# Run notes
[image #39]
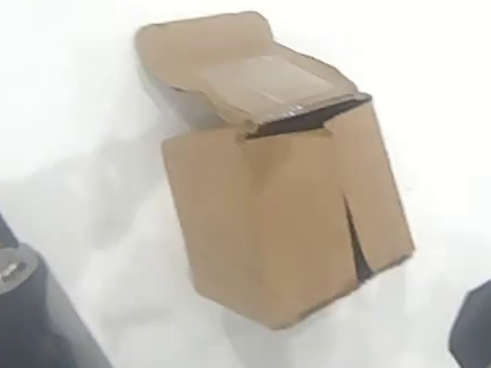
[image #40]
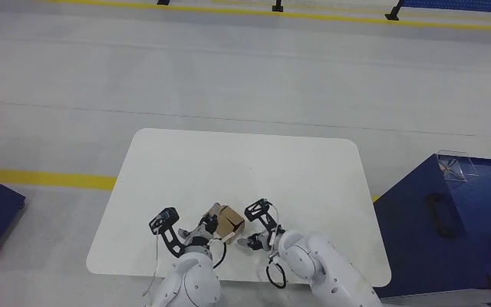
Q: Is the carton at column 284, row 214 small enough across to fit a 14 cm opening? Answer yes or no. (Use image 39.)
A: Yes.
